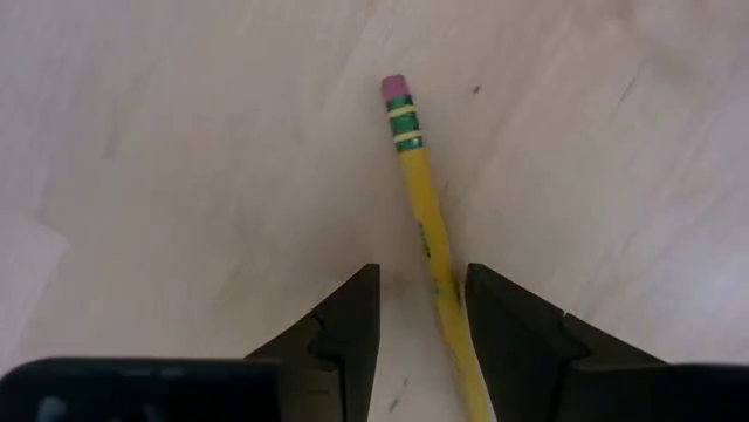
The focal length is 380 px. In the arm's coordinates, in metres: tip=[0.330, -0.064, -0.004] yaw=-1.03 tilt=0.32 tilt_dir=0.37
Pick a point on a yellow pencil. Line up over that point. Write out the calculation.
Yellow pencil: pixel (402, 109)
Spot straight below the gripper: (412, 281)
Gap right in the picture ≈ -0.004 m
Gap up in the picture ≈ 0.046 m
Picture right, in the arm's axes = (cos(yaw), sin(yaw)) = (cos(-1.03), sin(-1.03)) = (0.515, -0.857)
Picture up, in the arm's axes = (-sin(yaw), cos(yaw)) = (0.857, 0.515)
Move = gap right × picture right + gap up × picture up = -0.004 × (0.515, -0.857) + 0.046 × (0.857, 0.515) = (0.037, 0.027) m
Goal = tip + move = (0.330, -0.064) + (0.037, 0.027) = (0.367, -0.037) m
Distance to move = √(0.037² + 0.027²) = 0.046 m
Already lined up (within 0.02 m)? 0.046 ≥ 0.02, so no
